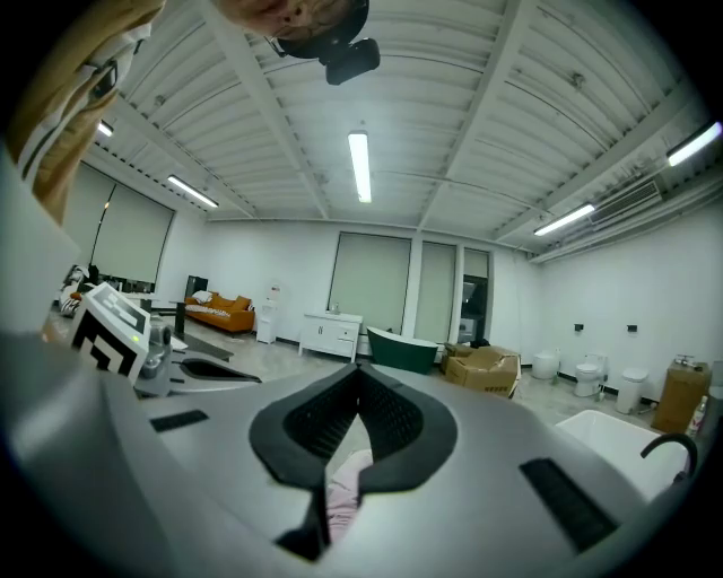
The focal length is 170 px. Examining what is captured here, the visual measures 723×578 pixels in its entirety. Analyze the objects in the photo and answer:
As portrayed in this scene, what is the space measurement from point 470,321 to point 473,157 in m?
3.122

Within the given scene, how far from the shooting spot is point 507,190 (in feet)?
5.923

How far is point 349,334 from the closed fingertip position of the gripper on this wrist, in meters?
2.745

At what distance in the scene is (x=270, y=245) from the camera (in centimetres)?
357.9

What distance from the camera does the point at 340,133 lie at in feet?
5.030

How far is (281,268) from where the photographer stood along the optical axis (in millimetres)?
3491

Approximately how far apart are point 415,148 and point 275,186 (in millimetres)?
2354

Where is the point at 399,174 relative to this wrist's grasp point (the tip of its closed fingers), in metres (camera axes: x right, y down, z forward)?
(0.461, -1.350, 1.711)

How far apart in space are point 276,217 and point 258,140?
201.3 cm

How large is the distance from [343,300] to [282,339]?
152.3cm

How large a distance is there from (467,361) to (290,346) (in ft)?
10.064

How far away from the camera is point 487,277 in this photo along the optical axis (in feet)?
10.676

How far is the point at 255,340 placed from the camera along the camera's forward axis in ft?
9.834

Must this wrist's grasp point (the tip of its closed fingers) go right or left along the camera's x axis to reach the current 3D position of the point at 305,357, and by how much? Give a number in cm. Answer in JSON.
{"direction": "left", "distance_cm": 94.4}

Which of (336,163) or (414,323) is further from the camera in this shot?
(414,323)

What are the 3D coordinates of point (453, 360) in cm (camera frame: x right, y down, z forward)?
(126.2, 106.7, 205.5)

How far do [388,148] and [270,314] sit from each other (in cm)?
329.6

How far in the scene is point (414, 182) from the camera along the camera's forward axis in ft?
7.169

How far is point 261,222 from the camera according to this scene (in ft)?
12.054

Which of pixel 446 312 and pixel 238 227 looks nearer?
pixel 446 312

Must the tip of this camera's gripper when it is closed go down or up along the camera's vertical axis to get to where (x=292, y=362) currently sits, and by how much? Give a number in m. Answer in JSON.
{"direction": "down", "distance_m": 1.170}

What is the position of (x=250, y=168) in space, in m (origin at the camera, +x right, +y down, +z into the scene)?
(-1.733, -1.785, 2.094)

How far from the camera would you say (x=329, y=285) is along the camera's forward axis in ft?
11.083

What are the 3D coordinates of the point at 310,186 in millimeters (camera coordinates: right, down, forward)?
(-765, -1437, 2303)

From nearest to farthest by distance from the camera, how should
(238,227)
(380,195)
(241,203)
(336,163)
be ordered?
(336,163) → (380,195) → (241,203) → (238,227)

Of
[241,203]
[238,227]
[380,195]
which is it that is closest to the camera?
[380,195]

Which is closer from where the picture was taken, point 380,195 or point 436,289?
point 380,195
